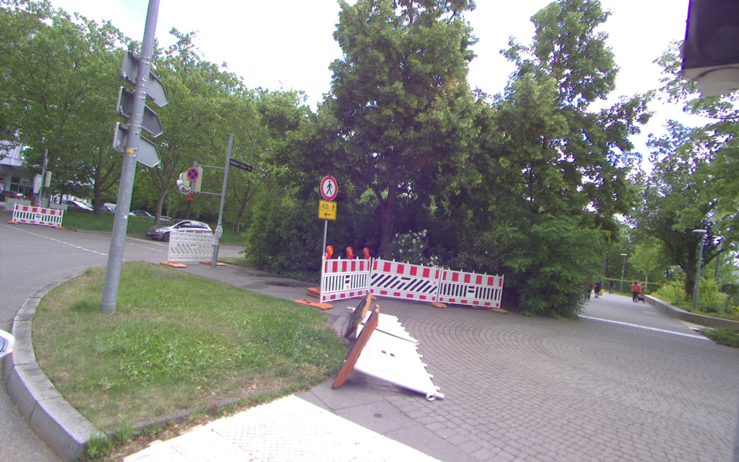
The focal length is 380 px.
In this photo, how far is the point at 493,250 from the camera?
39.7ft

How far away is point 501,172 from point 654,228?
14.7 metres

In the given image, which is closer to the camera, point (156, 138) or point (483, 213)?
point (156, 138)

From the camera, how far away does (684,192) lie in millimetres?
21232

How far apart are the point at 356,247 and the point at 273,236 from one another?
10.0 feet

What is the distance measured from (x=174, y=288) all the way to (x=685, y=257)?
92.0 ft

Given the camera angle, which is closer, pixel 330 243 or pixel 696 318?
pixel 330 243

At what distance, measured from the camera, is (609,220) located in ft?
49.5

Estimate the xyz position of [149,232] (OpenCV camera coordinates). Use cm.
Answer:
(-1416, -55, 2428)

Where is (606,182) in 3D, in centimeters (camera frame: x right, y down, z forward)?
(813, -195, 1313)

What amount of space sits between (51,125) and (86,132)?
459cm

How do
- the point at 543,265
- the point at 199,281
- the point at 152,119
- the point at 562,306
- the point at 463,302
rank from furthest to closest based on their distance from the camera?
the point at 562,306, the point at 543,265, the point at 463,302, the point at 199,281, the point at 152,119

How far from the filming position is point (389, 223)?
44.0 feet

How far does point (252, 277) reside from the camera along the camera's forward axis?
1157 cm

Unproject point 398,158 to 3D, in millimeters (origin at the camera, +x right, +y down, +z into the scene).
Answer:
(816, -2349, 11242)

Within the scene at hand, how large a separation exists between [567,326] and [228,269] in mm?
10563

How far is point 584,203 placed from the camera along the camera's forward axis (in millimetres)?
12511

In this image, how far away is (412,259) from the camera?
39.3ft

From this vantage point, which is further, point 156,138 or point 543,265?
point 543,265

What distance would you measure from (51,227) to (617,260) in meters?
75.4

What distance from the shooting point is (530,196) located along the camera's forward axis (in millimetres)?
13705

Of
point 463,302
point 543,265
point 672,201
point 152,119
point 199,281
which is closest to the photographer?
point 152,119

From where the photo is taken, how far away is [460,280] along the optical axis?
438 inches
